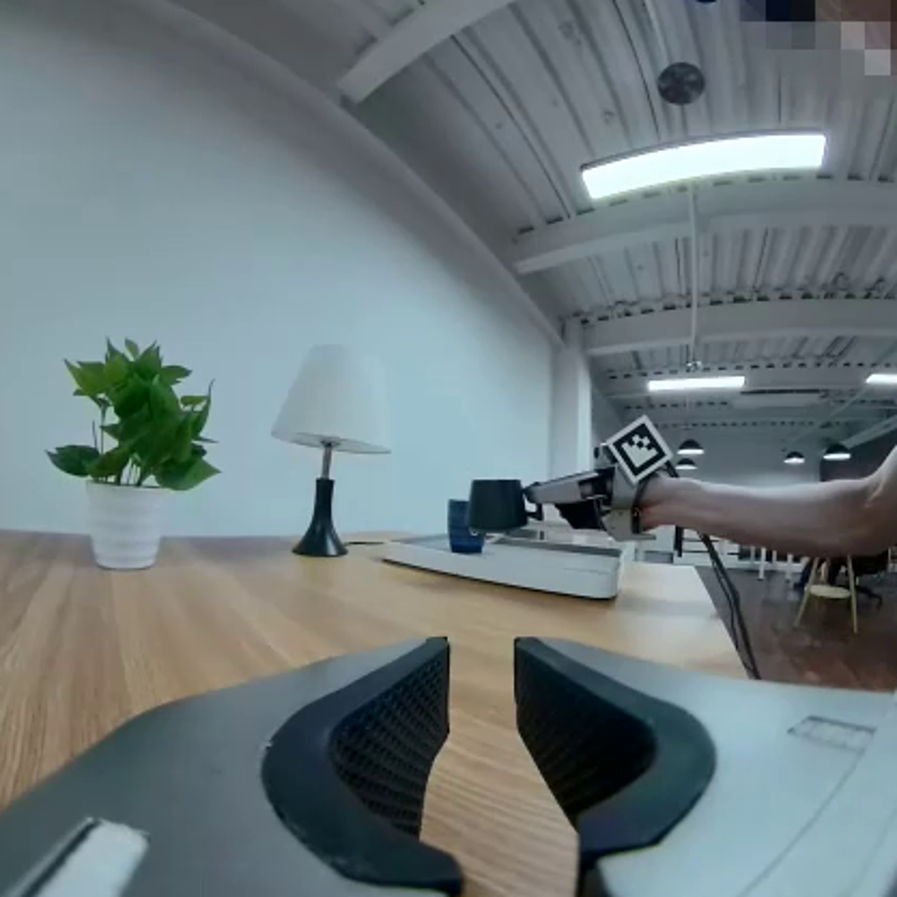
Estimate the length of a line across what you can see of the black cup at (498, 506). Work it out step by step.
Real size ≈ 6.8 cm
Edges: (470, 506), (525, 506)
Size in the image = 525 - 470 = 55 px
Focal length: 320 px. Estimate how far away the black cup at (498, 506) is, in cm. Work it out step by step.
Distance from the camera = focal length * real size / size in the image = 320 * 6.8 / 55 = 39.6 cm
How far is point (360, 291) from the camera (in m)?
1.100
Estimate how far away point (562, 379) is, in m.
2.795
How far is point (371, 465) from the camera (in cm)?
118.9
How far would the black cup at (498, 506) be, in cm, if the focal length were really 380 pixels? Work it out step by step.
Distance from the camera = focal length * real size / size in the image = 380 * 6.8 / 55 = 47.0 cm
